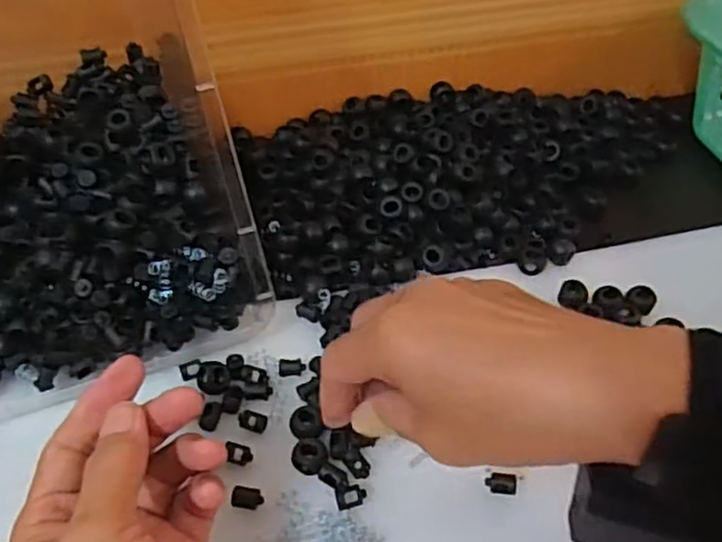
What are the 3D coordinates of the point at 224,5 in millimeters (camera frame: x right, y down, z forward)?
(-86, -168, 447)

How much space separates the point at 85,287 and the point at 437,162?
24.2cm

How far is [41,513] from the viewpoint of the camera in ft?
0.85

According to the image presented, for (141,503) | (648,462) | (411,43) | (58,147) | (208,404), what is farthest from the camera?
(411,43)

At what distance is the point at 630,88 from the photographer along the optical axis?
583mm

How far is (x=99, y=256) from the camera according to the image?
0.38 m

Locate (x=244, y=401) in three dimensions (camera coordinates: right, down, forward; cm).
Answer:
(-6.2, 6.9, 37.4)

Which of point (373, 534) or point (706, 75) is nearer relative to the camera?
point (373, 534)

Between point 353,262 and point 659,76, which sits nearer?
point 353,262

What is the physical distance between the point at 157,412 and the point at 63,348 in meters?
0.11

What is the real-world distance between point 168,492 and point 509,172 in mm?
294

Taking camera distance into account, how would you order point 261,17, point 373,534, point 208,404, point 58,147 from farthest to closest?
point 261,17 → point 58,147 → point 208,404 → point 373,534

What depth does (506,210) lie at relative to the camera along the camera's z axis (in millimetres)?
470

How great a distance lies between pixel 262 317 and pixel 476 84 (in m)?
0.27

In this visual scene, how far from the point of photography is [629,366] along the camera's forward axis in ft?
0.73

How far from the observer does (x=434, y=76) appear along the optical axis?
0.54 metres

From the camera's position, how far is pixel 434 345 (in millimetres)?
250

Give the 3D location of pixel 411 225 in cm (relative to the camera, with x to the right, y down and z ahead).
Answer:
(3.2, -2.9, 45.0)

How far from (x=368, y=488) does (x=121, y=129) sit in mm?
241

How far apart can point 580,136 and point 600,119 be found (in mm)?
33

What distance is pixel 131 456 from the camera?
26.5 centimetres

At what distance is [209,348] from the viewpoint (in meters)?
0.40
